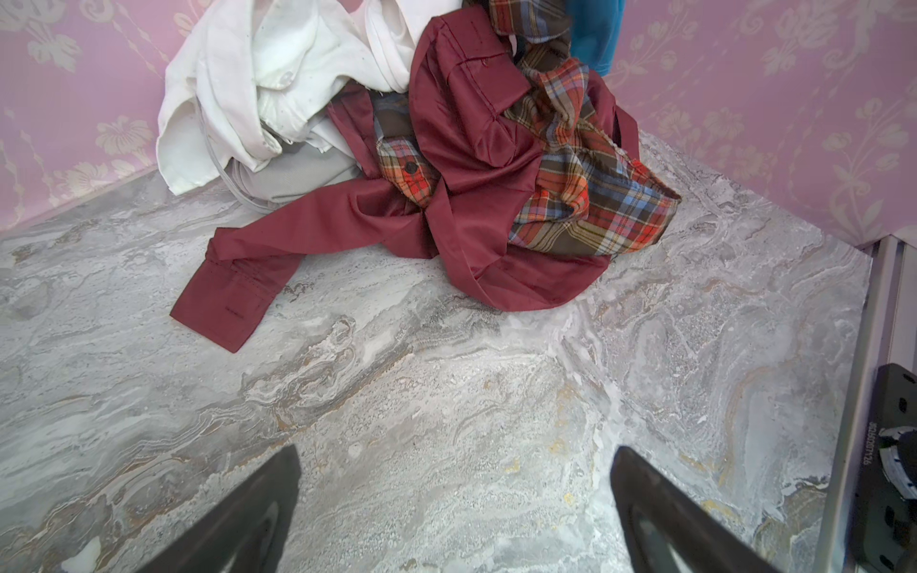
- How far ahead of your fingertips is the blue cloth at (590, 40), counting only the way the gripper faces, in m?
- 0.321 meters
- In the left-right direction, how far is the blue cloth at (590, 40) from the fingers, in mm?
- right by 139 millimeters
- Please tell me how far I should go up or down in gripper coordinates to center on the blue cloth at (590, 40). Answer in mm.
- up by 145 millimeters
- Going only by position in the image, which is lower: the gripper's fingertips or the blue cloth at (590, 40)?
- the gripper's fingertips
